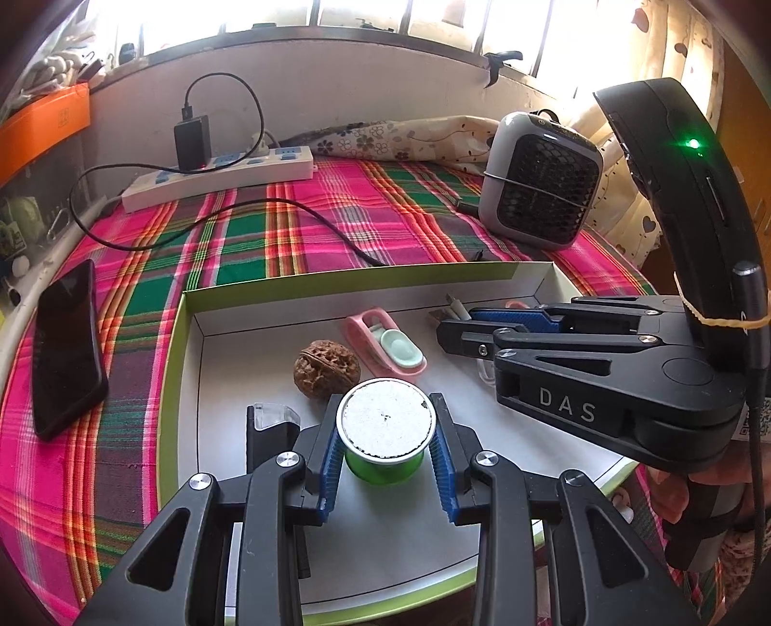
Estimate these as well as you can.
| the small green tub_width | 3.2 centimetres |
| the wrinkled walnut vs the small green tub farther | the wrinkled walnut |
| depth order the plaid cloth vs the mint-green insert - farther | the plaid cloth |
